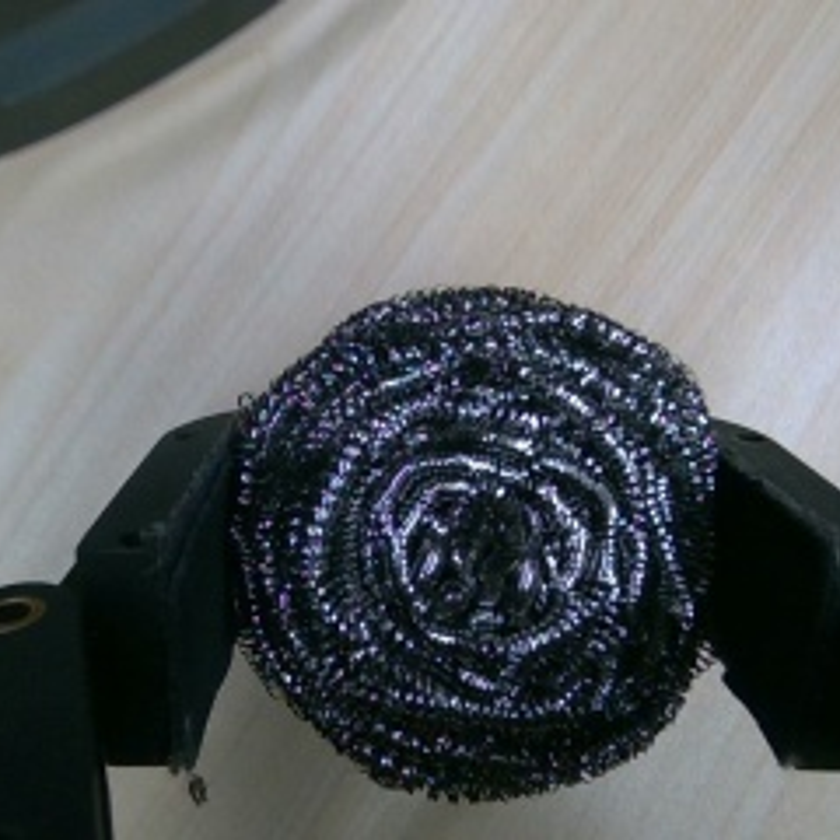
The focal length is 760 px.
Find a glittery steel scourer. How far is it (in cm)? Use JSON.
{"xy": [470, 516], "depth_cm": 8.2}
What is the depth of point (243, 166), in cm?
15.1
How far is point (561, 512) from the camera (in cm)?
8.2
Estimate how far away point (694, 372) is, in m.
0.145
